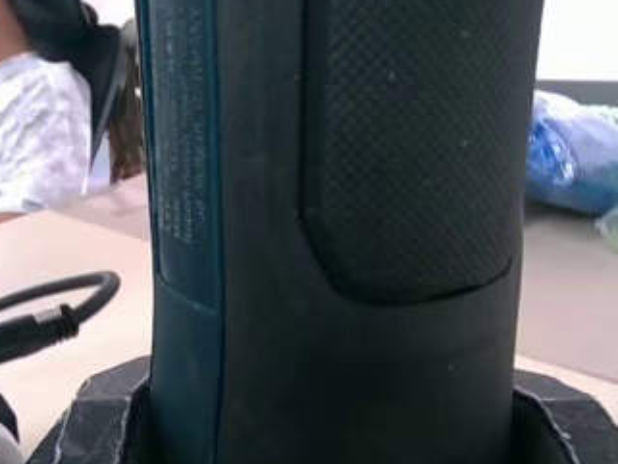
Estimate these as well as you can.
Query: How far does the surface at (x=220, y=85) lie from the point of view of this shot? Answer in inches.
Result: Close to 2.4 inches.
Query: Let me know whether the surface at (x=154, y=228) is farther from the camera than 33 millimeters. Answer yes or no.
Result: Yes.
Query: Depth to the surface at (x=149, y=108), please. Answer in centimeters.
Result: The camera is 6.8 centimeters from the surface at (x=149, y=108).
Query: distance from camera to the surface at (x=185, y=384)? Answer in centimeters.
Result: 6.9 centimeters.
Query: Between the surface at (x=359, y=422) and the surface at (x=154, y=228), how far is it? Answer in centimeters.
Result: roughly 2.6 centimeters
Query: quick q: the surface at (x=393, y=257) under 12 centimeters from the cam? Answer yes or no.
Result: Yes.
